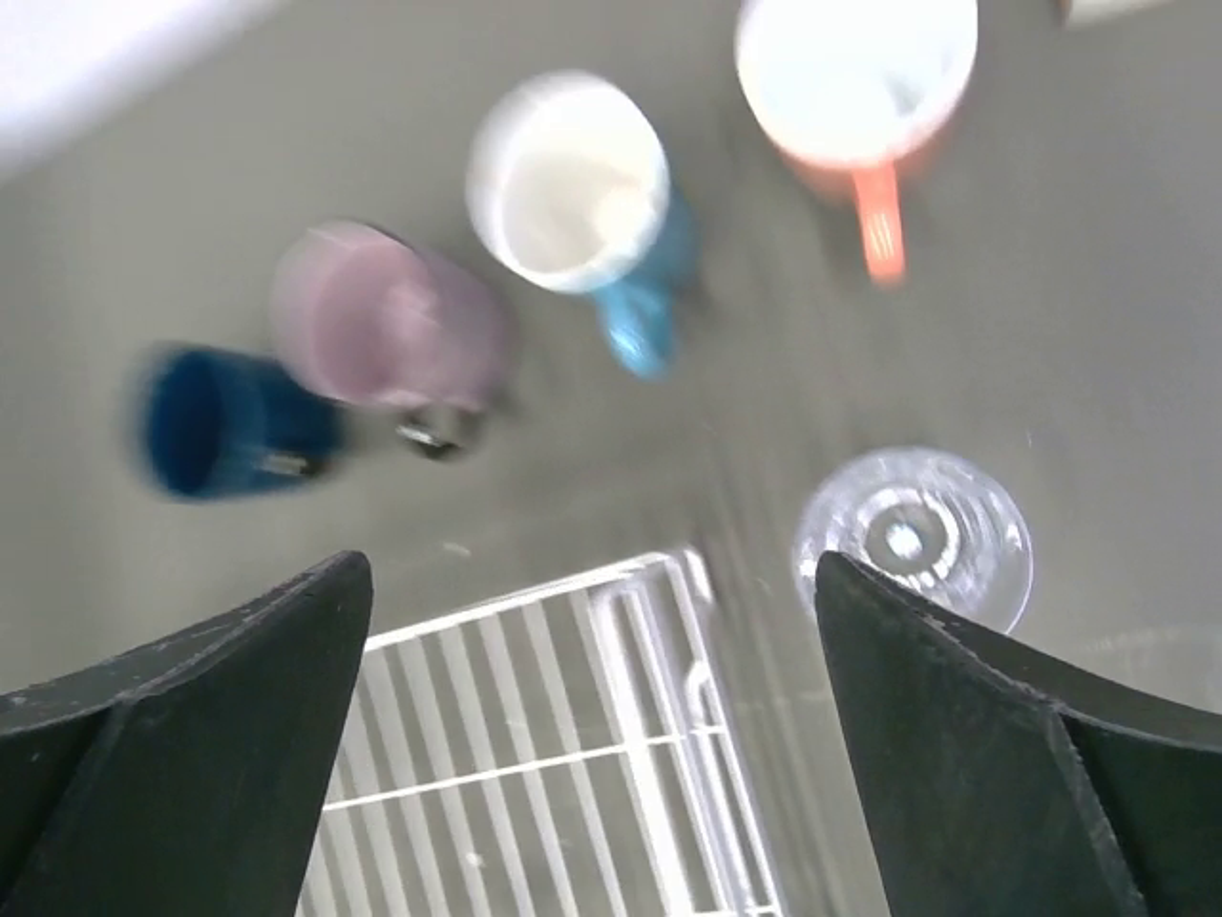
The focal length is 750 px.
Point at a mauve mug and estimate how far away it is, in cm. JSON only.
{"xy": [379, 323], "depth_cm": 44.3}
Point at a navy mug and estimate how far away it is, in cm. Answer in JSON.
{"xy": [260, 438], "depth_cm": 40.1}
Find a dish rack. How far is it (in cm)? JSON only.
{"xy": [541, 763], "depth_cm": 42.6}
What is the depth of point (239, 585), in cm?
50.6
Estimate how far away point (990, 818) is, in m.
0.08
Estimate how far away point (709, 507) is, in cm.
39.3
